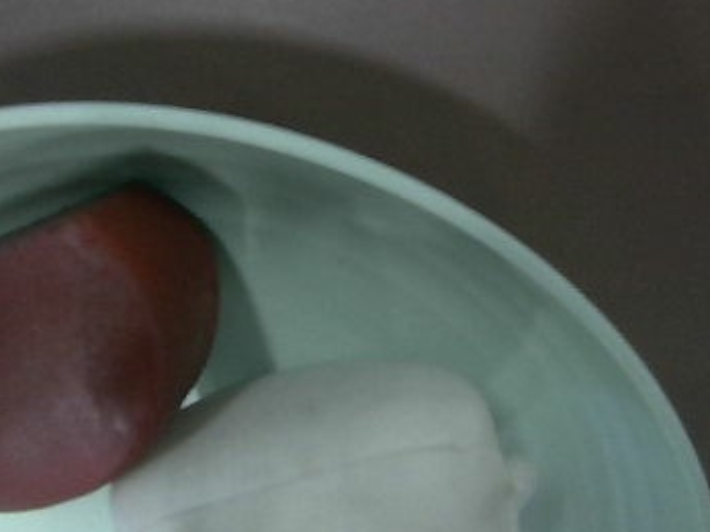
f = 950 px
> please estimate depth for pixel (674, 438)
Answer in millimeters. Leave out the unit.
157
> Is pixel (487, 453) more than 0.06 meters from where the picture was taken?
Yes.
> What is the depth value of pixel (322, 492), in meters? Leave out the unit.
0.15
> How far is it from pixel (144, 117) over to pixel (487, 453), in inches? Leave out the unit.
3
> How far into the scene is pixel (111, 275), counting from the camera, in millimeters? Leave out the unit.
140
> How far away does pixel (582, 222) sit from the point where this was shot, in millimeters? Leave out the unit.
165
